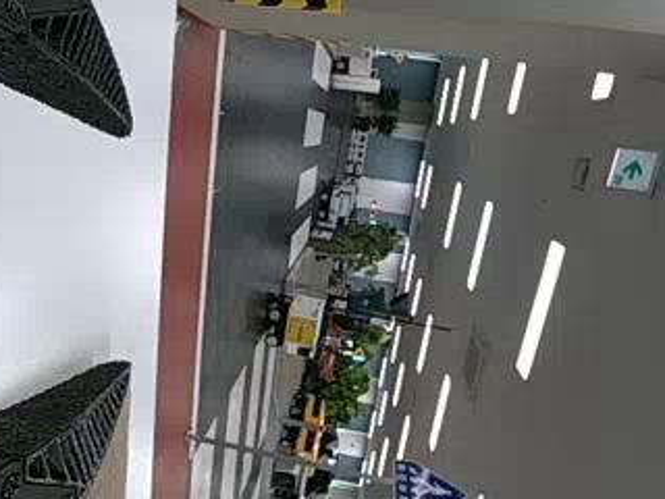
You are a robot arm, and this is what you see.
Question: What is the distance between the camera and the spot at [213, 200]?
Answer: 3.18 meters

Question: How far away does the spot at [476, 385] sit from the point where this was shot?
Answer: 5.58 meters

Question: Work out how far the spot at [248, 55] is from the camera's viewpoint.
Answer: 3.43 meters

